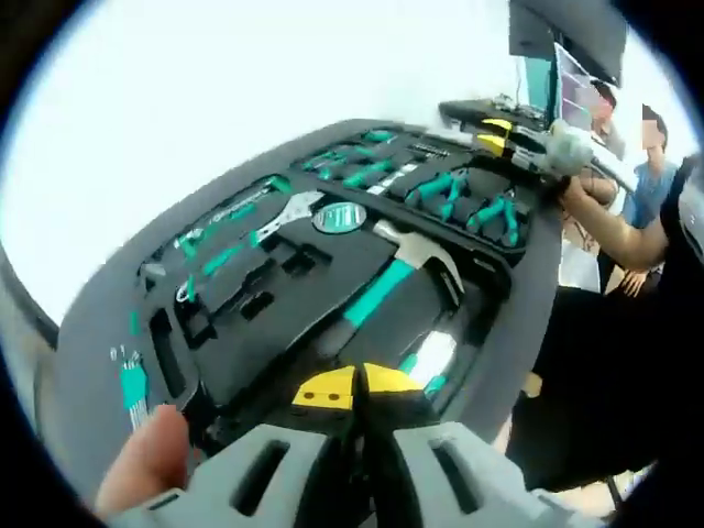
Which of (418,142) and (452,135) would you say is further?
(452,135)

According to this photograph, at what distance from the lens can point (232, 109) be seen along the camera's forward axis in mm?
428

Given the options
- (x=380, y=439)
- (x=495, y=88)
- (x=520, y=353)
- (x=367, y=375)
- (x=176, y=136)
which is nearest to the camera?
(x=380, y=439)

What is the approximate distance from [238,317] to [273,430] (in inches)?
5.04

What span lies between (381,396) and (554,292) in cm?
17.9

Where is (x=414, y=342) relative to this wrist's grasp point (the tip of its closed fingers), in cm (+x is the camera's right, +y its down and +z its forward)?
(3.9, -0.1, 1.5)

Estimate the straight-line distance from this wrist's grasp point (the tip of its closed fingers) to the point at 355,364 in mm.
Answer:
14

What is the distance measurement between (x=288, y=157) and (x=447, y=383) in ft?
1.566

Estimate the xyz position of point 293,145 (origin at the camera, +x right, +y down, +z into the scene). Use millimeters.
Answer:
(-163, -303, 530)

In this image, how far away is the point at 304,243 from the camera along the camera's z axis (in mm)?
213

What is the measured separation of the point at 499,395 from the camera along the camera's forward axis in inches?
4.14

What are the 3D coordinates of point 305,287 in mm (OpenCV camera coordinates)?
(-40, 18, 176)

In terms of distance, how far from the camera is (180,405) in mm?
106

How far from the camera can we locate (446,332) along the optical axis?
5.58 inches

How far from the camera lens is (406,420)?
6.4cm

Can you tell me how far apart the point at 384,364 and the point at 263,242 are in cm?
16.6

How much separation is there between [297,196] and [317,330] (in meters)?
0.188

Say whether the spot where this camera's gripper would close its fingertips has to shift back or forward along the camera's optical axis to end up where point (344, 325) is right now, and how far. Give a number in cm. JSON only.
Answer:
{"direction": "forward", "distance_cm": 3.0}

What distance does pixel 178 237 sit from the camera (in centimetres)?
26.0

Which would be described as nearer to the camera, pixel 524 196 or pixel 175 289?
pixel 175 289

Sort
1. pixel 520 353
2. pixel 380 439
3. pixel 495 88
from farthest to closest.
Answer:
pixel 495 88 → pixel 520 353 → pixel 380 439

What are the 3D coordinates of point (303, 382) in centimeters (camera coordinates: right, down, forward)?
(-3.3, 7.2, 12.7)

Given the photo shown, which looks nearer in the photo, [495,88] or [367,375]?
[367,375]

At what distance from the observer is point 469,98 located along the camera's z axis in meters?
1.224

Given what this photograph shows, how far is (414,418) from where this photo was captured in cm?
6.4

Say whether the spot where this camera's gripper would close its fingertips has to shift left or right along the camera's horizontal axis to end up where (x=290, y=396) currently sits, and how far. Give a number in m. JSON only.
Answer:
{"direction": "left", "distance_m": 0.037}

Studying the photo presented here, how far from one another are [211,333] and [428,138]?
487 mm
